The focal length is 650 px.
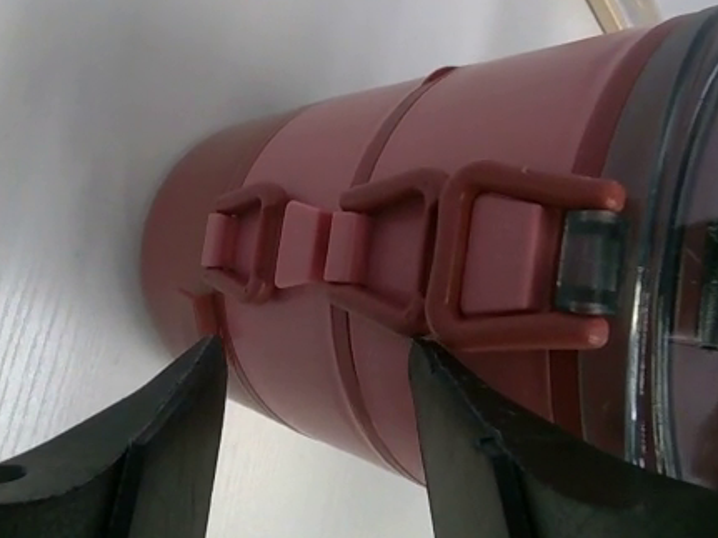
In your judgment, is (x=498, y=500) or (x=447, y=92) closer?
(x=498, y=500)

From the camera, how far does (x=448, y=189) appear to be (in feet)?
0.451

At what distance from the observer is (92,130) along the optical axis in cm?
28.9

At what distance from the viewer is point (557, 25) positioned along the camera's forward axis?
51.3 cm

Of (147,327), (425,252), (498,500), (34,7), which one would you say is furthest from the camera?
(147,327)

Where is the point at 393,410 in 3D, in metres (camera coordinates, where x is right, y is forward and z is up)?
(0.009, 0.164, -0.036)

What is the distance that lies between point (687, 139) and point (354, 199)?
0.074m

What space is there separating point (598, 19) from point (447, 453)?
1.743 feet

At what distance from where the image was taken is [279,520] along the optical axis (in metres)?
0.369

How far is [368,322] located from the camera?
0.164 metres

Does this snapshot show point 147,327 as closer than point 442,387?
No

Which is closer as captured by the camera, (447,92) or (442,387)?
(442,387)

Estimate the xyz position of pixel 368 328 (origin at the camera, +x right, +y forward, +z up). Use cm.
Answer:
(0.2, 16.5, -1.5)

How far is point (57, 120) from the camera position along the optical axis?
0.915 feet

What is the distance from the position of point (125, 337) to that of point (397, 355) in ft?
0.623

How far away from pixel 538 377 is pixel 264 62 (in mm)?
268

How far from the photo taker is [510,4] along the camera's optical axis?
1.558 feet

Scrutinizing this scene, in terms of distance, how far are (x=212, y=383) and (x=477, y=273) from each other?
0.188ft

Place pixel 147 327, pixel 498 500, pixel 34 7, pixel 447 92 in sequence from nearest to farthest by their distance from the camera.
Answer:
pixel 498 500
pixel 447 92
pixel 34 7
pixel 147 327

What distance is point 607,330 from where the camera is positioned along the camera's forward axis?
11.8 centimetres

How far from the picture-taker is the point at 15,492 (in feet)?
0.201

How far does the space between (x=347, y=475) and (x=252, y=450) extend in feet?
0.243

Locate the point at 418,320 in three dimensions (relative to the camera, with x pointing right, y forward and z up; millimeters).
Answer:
(13, 143, -11)
